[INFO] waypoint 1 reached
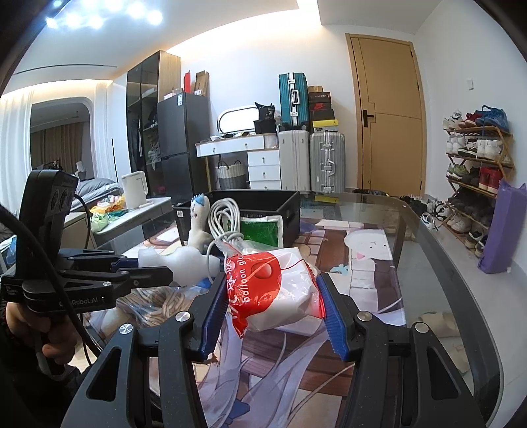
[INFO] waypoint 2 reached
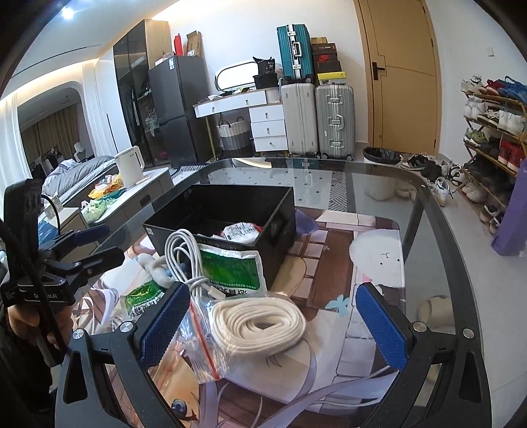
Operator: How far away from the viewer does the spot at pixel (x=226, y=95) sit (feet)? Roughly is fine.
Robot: 6 feet
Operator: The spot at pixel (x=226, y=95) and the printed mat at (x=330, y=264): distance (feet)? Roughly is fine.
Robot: 7 feet
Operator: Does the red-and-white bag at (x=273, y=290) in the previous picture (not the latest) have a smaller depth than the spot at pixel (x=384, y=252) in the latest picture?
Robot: Yes
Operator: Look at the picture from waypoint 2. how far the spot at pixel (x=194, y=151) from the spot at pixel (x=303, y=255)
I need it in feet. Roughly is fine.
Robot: 8 feet
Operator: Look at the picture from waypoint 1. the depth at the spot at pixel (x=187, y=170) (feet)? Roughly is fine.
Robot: 7 feet
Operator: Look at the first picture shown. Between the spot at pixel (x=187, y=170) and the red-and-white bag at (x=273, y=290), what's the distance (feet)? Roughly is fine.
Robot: 8 feet
